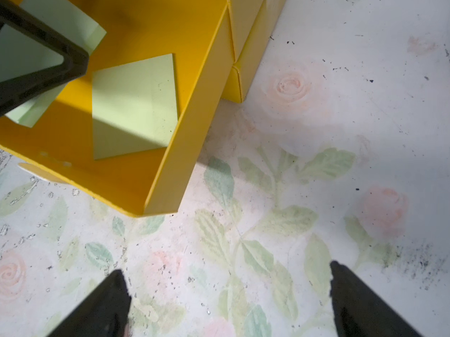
To grab the pale green sticky note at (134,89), should the gripper move toward the right or left side of the image? -> left
Should the camera pan right to bring the pale green sticky note to the centre of the shot? -> no
